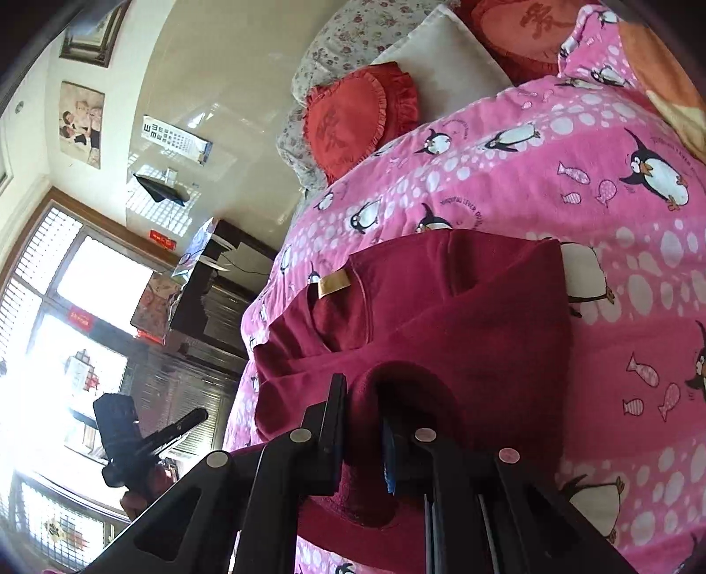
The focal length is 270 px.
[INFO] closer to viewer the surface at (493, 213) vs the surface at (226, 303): The surface at (493, 213).
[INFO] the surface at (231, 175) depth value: 52.6 inches.
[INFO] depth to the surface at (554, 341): 4.2 inches.
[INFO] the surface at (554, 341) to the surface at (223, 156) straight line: 64.8 inches.
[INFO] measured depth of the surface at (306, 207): 35.4 inches.
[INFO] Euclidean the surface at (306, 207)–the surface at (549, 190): 34.4 inches.
